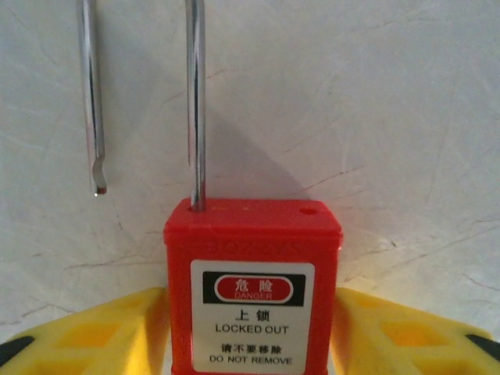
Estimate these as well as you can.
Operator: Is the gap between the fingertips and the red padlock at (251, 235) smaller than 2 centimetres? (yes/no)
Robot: No
